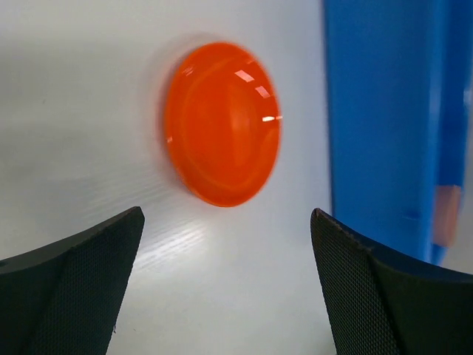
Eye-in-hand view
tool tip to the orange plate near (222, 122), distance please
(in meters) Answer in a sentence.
From the fingertips, the distance to the orange plate near (222, 122) comes to 0.149m.
